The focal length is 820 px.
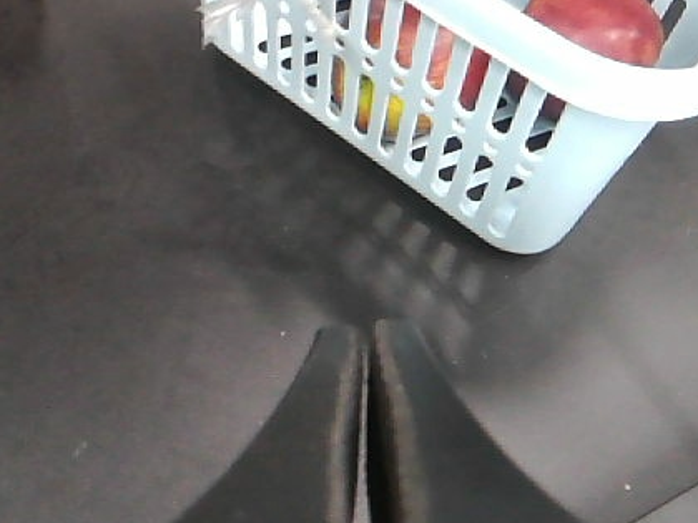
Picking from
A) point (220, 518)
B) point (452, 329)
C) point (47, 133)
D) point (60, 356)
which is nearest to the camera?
point (220, 518)

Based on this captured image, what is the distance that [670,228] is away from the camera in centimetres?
41.6

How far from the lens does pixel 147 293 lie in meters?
0.363

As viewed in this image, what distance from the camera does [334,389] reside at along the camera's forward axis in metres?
0.097

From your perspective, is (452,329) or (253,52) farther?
(253,52)

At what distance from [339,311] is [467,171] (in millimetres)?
84

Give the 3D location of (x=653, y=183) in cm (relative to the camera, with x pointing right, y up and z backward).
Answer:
(16.0, 4.1, -43.0)

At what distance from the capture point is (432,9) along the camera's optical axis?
0.279 metres

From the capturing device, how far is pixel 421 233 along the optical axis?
39.7 cm

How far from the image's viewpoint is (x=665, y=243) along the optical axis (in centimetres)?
41.1

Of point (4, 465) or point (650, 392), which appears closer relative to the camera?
point (4, 465)

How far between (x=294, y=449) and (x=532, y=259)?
325 millimetres

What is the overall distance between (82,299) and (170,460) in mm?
81

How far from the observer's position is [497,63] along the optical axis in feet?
0.964

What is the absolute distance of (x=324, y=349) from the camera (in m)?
0.108

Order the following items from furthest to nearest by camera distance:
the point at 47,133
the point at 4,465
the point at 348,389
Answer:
the point at 47,133 > the point at 4,465 > the point at 348,389

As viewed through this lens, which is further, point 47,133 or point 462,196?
point 47,133

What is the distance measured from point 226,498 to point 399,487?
0.053ft

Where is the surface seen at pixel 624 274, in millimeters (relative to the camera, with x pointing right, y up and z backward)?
(132, -6, -398)

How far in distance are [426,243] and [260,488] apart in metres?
0.321

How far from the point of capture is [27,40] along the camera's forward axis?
1.421ft

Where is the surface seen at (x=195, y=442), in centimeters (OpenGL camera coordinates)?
(-6.0, -7.0, -33.2)

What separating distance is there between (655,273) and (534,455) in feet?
0.383
